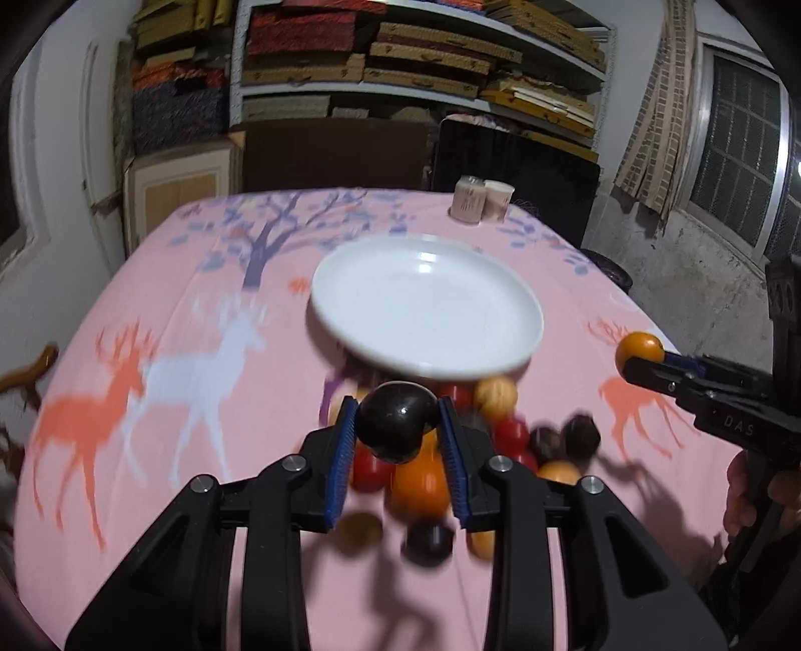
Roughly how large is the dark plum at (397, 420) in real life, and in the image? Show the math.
Physical span ≈ 2.5 cm
Opposite edges: (364, 397), (422, 438)
Span in pixels = √((422 − 364)² + (438 − 397)²) = 71 px
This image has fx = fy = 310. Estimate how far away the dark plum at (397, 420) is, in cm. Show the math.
Distance from the camera = focal length × physical span / span in pixels = 310 × 2.5 / 71 = 10.9 cm
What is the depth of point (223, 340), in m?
0.274
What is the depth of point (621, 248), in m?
1.351
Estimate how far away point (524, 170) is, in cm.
127.7
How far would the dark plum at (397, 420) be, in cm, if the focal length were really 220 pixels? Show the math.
Distance from the camera = focal length × physical span / span in pixels = 220 × 2.5 / 71 = 7.7 cm
